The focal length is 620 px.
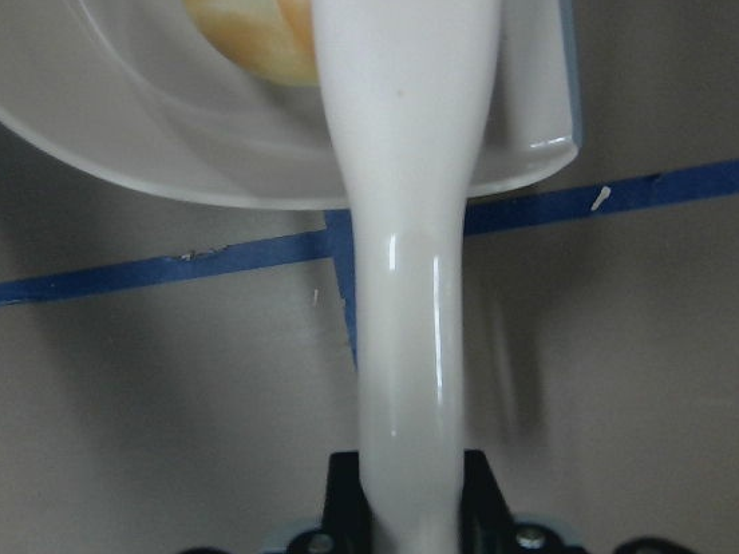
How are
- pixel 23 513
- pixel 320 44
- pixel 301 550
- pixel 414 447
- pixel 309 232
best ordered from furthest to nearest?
pixel 23 513, pixel 309 232, pixel 320 44, pixel 414 447, pixel 301 550

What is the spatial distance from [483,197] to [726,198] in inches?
2.97

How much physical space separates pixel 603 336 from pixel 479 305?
0.141ft

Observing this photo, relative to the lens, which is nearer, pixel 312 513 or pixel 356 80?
pixel 356 80

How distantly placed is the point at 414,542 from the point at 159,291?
0.477 ft

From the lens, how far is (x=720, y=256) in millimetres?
203

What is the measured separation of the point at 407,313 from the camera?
0.457 feet

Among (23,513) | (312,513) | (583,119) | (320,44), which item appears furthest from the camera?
(23,513)

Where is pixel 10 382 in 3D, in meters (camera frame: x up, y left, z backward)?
(-0.045, 0.153, -0.263)

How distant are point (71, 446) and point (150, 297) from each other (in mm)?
83

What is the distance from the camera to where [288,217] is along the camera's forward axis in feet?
0.730

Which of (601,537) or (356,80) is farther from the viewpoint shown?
(601,537)

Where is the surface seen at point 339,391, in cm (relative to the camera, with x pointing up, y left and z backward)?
(-4.4, 1.2, -23.9)

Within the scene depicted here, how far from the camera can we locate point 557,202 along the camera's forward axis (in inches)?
8.15

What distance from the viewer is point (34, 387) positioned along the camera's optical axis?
262 millimetres

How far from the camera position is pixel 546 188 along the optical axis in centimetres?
20.7

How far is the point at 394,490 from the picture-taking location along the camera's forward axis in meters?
0.138

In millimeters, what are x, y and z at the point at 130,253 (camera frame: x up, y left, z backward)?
(9, 92, -237)

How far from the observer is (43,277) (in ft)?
0.807

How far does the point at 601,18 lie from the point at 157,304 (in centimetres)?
18.5

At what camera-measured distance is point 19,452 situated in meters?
0.273

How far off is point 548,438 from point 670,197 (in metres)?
0.095

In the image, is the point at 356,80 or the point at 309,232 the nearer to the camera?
the point at 356,80
